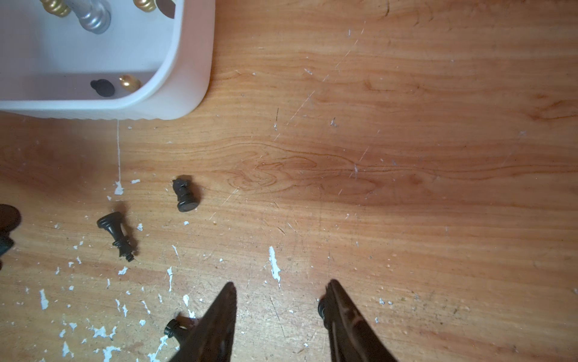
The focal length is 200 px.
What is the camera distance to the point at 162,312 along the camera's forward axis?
7.67 inches

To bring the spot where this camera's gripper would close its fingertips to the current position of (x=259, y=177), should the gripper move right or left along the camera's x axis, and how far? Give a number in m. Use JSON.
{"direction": "left", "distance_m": 0.022}

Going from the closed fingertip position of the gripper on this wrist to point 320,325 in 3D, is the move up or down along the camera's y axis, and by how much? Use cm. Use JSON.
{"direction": "down", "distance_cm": 6.7}

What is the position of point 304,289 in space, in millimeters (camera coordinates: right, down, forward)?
(19, 91, 176)

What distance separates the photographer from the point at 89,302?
0.681 ft

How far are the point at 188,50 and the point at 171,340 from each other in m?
0.24

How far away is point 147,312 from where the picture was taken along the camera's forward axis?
197 mm

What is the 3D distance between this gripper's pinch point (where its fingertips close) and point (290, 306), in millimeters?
98

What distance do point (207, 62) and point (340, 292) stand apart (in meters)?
0.19

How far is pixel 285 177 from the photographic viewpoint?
0.604 feet

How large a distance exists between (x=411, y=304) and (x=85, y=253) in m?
0.32

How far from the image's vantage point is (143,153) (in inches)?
8.19

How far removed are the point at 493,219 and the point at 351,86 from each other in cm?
14.9

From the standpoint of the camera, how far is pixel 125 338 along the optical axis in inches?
7.84

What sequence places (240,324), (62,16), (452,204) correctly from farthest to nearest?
(62,16)
(240,324)
(452,204)

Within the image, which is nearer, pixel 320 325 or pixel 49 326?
pixel 320 325

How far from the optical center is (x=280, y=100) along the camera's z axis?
189 millimetres

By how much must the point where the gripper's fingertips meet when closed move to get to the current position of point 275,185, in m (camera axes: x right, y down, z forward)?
(-0.008, -0.043, 0.090)

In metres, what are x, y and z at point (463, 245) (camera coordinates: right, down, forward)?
(0.142, 0.050, 0.159)

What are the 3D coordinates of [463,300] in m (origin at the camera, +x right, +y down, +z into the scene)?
(0.140, 0.089, 0.157)

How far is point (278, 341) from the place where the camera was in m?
0.18

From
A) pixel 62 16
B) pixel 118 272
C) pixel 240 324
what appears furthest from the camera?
pixel 62 16

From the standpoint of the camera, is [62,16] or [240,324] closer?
[240,324]

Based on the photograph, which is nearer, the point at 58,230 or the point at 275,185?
the point at 275,185

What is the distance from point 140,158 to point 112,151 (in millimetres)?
36

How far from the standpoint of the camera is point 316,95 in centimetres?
18.4

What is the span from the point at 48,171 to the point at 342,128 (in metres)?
0.32
